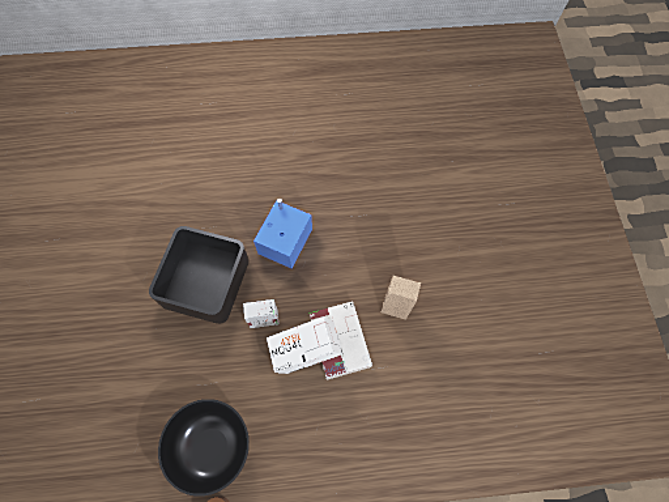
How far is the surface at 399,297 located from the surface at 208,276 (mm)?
328
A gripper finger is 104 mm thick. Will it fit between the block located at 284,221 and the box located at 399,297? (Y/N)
Y
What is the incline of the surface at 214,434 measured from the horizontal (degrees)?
1
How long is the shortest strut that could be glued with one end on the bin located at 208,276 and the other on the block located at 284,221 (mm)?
18
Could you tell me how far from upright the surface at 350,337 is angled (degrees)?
90
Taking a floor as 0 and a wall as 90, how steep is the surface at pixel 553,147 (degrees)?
0
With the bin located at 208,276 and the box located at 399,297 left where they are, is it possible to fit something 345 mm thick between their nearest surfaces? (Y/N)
N
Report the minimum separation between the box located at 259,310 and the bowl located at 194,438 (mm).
121
